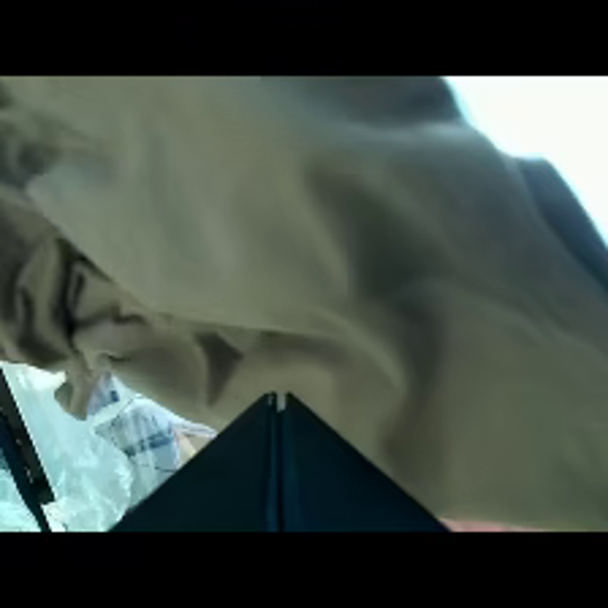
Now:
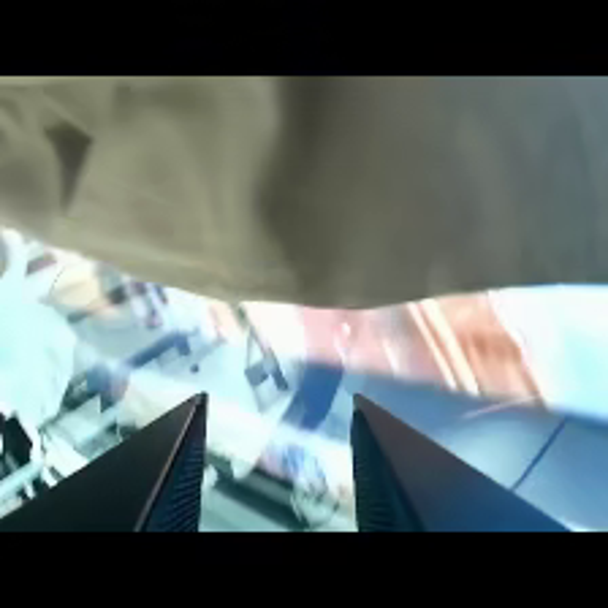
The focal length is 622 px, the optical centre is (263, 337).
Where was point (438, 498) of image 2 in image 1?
on the gripper
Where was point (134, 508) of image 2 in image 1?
on the gripper
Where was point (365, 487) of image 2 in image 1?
on the gripper
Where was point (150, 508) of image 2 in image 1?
on the gripper
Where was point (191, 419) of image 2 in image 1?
on the gripper
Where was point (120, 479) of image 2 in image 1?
on the gripper
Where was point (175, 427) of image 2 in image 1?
on the gripper
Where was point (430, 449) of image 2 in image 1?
on the gripper
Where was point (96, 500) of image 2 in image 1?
on the gripper
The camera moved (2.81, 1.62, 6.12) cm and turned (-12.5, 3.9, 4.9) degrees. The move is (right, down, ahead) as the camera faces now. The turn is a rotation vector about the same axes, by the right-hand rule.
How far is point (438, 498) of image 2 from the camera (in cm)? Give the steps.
Match in image 1: it moves with the camera, so can't triangulate
Estimated depth ≈ 10.8 cm
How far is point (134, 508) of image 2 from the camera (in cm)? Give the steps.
Match in image 1: it moves with the camera, so can't triangulate
Estimated depth ≈ 10.8 cm
